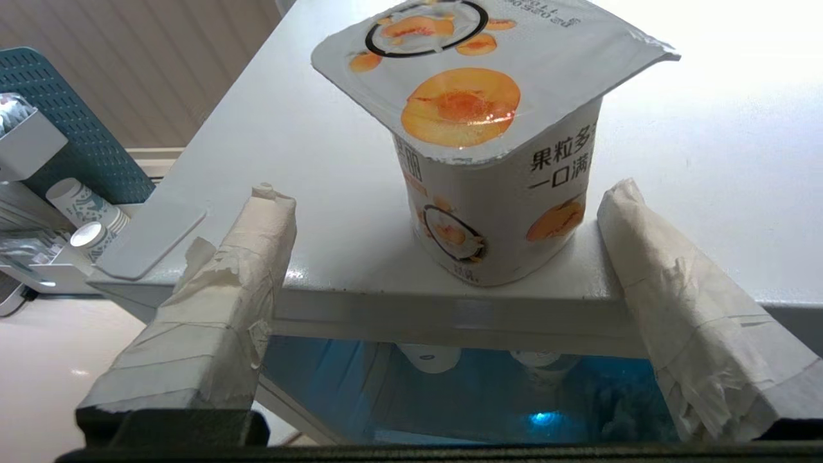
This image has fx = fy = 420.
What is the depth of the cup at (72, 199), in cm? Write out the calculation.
Physical size ≈ 11.8 cm
Endpoints: (52, 186), (108, 224)
Size in pixels = sqrt((108 - 52)^2 + (224 - 186)^2) = 68 px
Distance from the camera = focal length * physical size / size in pixels = 420 * 11.8 / 68 = 72.9 cm
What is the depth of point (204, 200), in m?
0.179
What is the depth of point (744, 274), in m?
0.120
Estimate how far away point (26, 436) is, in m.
0.661
